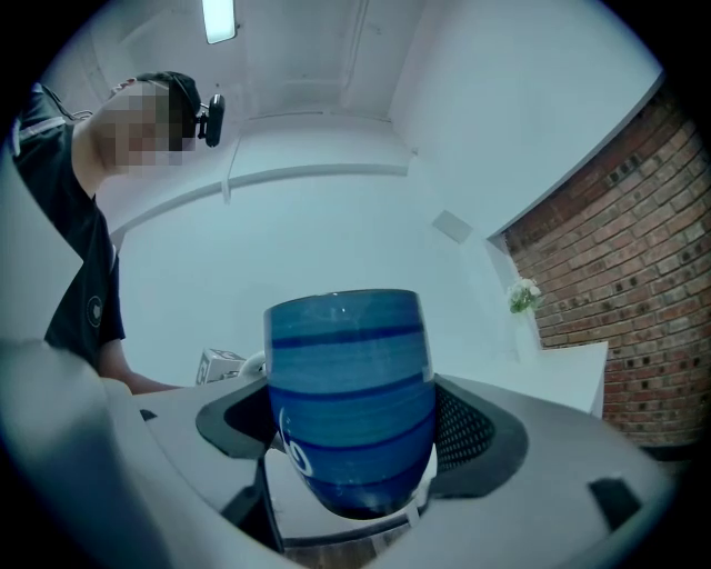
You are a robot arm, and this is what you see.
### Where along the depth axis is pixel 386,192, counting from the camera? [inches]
36.4

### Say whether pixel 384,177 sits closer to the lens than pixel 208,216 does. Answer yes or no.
no

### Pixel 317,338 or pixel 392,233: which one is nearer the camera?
pixel 317,338

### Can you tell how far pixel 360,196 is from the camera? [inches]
34.7

